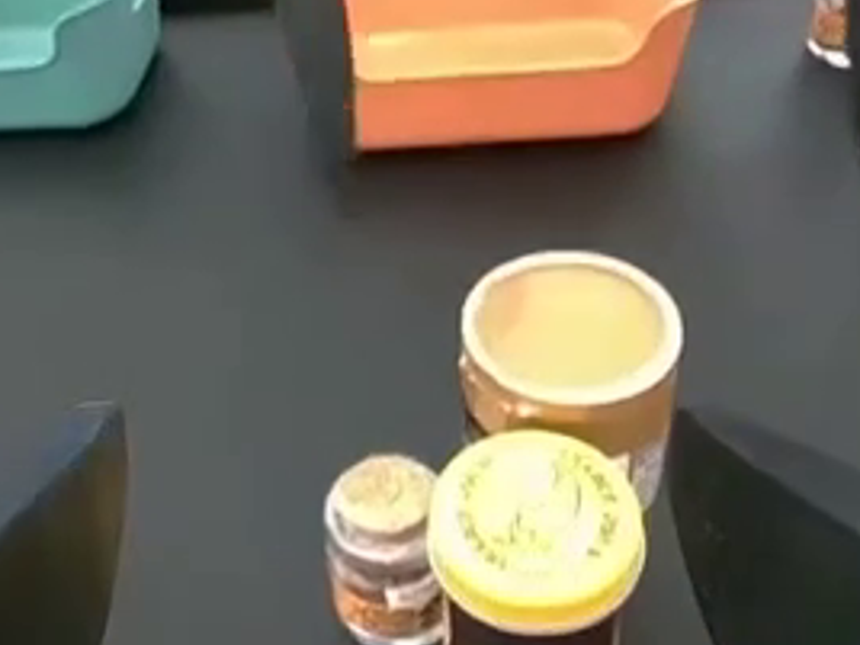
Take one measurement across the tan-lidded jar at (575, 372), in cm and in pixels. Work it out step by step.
True size ~ 5.5 cm
Opposite edges: (462, 353), (671, 388)
Size in the image = sqrt((671 - 462)**2 + (388 - 353)**2) = 212 px
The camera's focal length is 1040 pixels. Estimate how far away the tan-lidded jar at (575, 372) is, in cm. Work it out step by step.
Distance from the camera = focal length * true size / size in the image = 1040 * 5.5 / 212 = 27.0 cm
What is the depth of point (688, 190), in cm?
50.1
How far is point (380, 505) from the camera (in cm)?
31.3
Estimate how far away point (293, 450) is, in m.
0.41
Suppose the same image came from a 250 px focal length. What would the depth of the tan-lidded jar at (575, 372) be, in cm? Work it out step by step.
Distance from the camera = focal length * true size / size in the image = 250 * 5.5 / 212 = 6.5 cm
